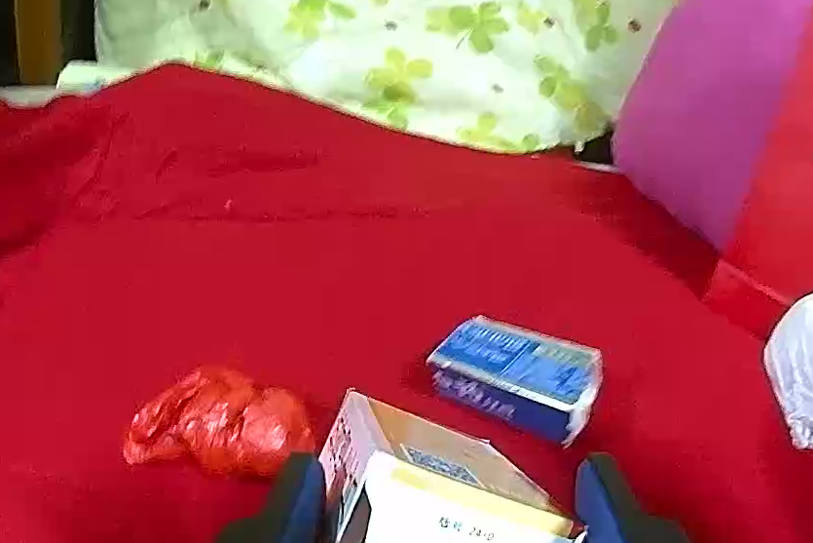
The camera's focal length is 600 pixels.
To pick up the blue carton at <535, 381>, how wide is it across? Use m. about 0.056 meters
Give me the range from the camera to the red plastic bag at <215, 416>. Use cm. about 28.7 centimeters
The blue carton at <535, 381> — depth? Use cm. about 32.1 centimeters
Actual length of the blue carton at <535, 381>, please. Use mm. about 94 millimeters
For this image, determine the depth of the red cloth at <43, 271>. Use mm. about 432 millimeters
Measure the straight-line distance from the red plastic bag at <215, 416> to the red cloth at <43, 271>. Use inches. about 11.3 inches
